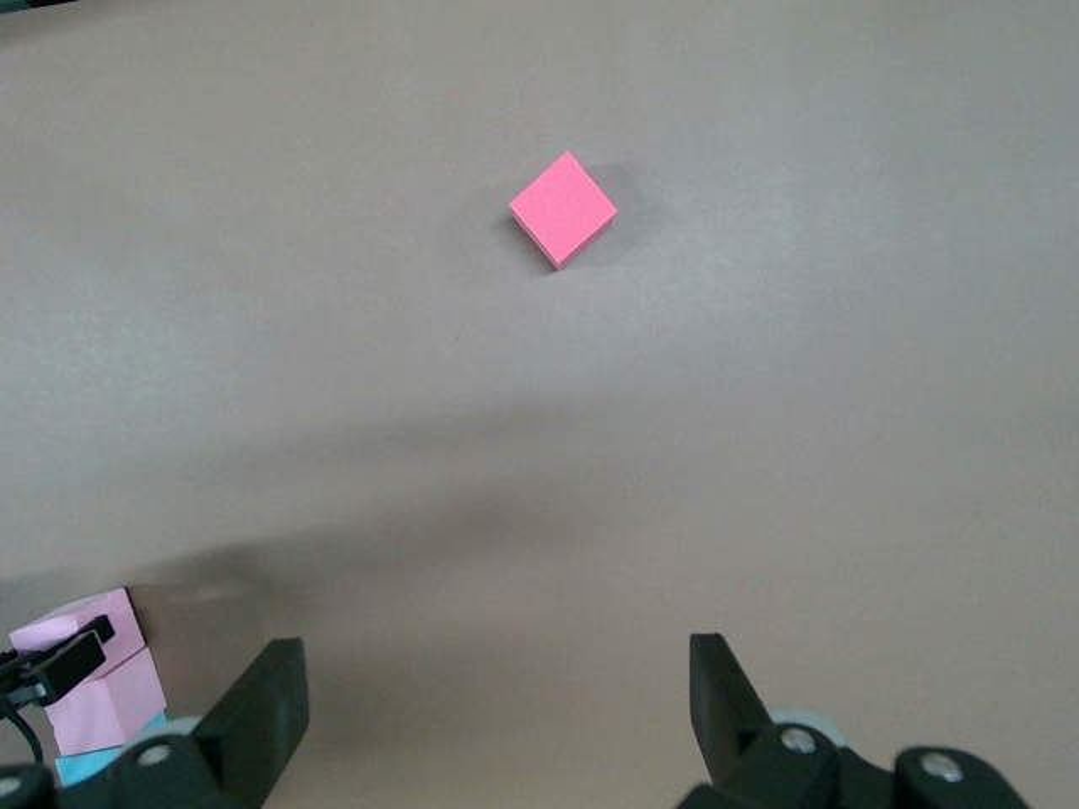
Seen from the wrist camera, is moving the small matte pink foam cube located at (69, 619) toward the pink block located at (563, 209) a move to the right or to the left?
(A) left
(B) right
(B)
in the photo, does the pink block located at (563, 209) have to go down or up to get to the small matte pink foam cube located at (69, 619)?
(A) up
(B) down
(B)
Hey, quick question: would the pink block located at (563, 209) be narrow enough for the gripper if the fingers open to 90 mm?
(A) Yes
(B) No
(A)
